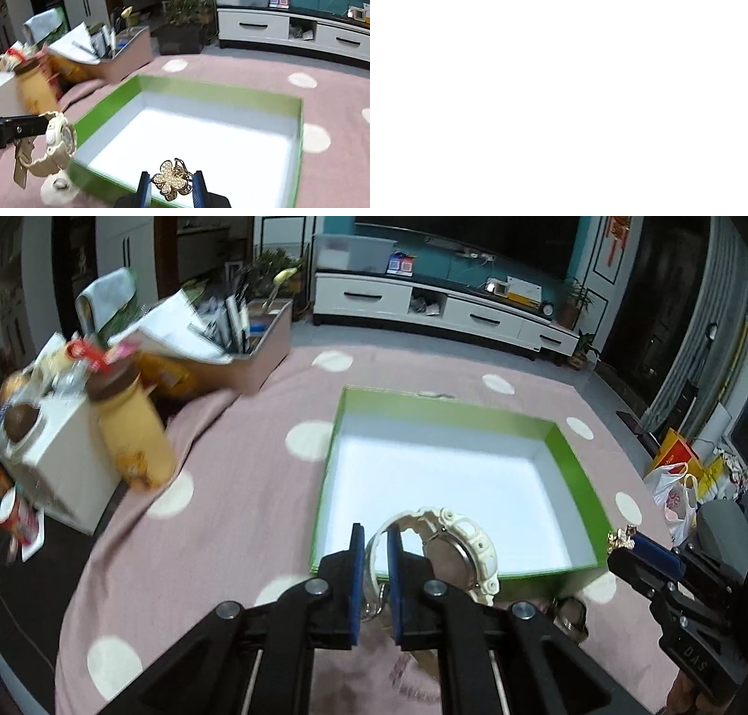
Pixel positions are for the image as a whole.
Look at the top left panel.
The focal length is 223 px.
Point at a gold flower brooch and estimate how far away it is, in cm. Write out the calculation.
Position in the image: (172, 181)
Endpoints: (158, 189), (187, 170)
Size in pixels = √((187 - 158)² + (189 - 170)²) = 35 px
Actual size ≈ 2.1 cm
Distance from the camera = focal length × actual size / size in pixels = 223 × 2.1 / 35 = 13.4 cm
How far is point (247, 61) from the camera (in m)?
0.534
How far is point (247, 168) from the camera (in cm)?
27.6
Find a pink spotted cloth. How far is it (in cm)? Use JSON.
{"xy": [357, 161], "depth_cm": 24.4}
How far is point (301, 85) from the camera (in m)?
0.426
